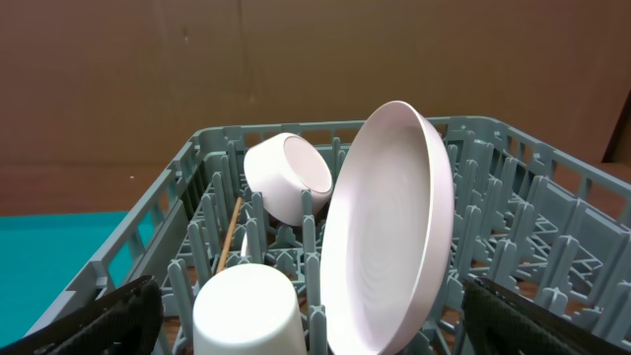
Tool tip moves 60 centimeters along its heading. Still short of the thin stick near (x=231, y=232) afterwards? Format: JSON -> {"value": false}
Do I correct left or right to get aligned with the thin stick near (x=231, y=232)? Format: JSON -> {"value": "left"}
